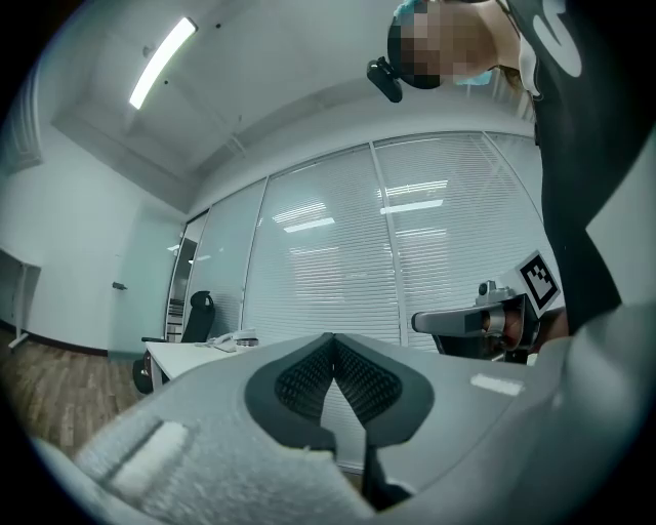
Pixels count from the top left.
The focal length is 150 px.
1. What's the range from the camera to the spot at column 336, row 397?
[A] 66.8 centimetres
[B] 33.3 centimetres
A
2. Camera distance of the spot at column 318, row 264?
[A] 208.2 centimetres
[B] 444.0 centimetres
[C] 97.6 centimetres
[D] 946.8 centimetres
C
3. What depth does the camera see the spot at column 337, row 322 at?
[A] 82.5 centimetres
[B] 58.8 centimetres
[C] 115.9 centimetres
A
4. Can you see whether the spot at column 292, row 120 or the spot at column 273, row 273 is farther from the camera?
[A] the spot at column 273, row 273
[B] the spot at column 292, row 120
B
5. Which object, the spot at column 370, row 193 or the spot at column 200, row 196, has more distance to the camera?
[A] the spot at column 370, row 193
[B] the spot at column 200, row 196
B
